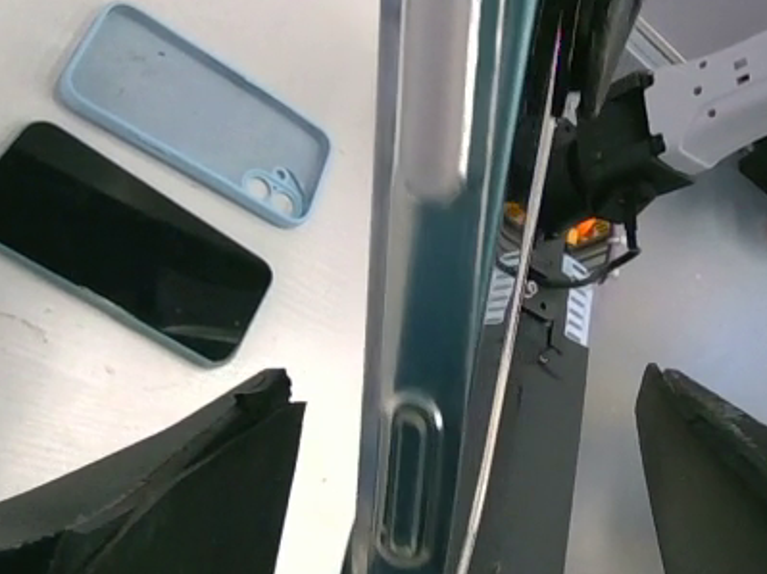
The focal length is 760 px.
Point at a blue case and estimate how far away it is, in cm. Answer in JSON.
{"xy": [137, 79], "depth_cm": 41.0}
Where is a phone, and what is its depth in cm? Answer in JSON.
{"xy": [56, 204], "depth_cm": 36.6}
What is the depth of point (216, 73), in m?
0.445
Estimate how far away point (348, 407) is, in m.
0.456
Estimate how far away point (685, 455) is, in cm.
11.9
